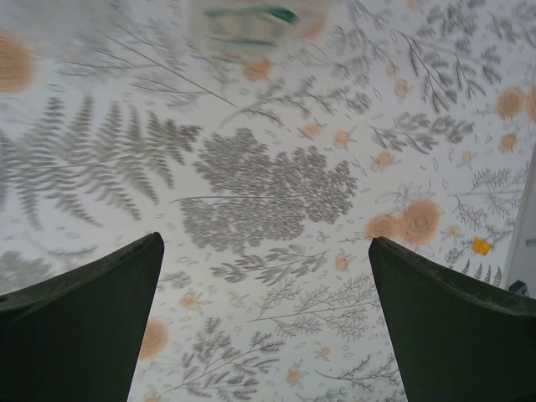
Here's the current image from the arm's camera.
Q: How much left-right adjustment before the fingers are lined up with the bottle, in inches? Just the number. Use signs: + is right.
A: -1.0
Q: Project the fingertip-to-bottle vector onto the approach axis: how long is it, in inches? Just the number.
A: 6.8
